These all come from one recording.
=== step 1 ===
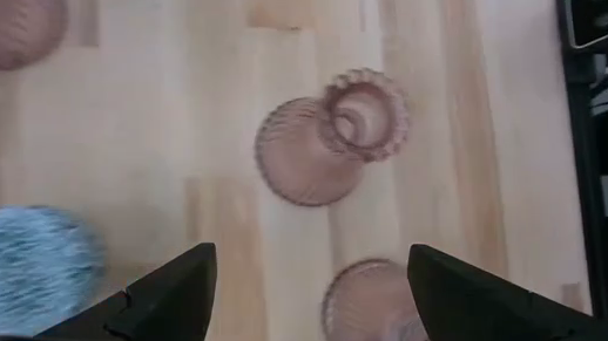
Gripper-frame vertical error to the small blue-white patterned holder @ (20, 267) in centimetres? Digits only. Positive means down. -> 3.6
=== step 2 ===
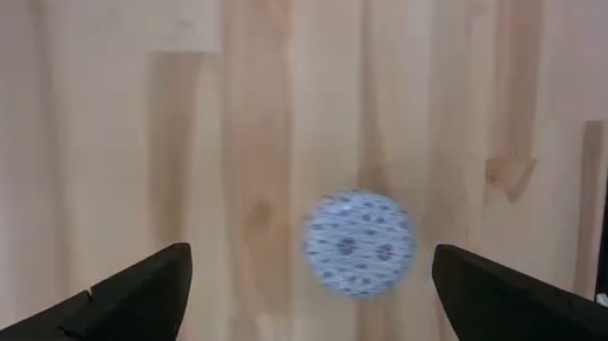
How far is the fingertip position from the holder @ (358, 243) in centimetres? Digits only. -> 11.6
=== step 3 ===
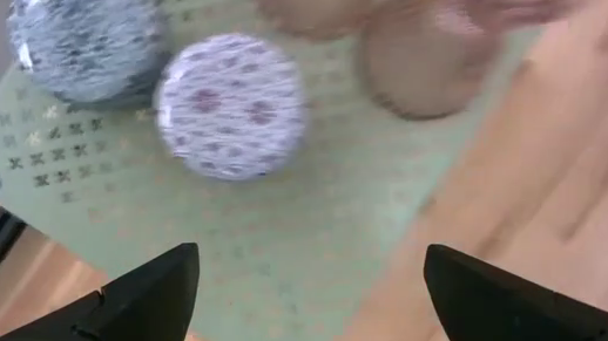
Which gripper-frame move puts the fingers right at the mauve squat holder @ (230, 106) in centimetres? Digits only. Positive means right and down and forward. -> (-3.0, -3.6, 5.8)
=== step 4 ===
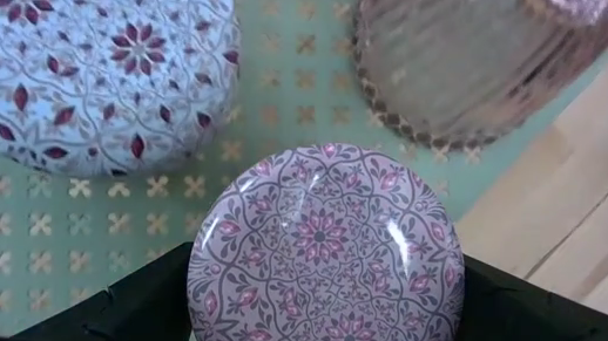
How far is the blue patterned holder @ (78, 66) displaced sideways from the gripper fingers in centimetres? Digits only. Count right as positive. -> -4.9
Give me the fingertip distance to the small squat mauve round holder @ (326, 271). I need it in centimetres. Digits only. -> 2.7
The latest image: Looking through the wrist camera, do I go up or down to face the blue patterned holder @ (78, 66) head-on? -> up
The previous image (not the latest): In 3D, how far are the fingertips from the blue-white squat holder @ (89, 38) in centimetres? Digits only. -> 13.0
